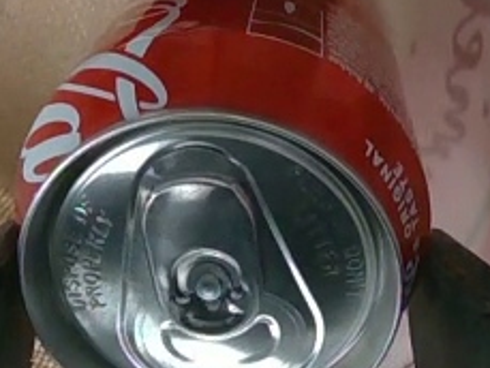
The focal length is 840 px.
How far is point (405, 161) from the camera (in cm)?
12.3
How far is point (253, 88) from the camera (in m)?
0.111
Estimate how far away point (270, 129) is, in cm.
10.8
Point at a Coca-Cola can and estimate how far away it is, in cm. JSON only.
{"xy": [221, 193], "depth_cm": 11.1}
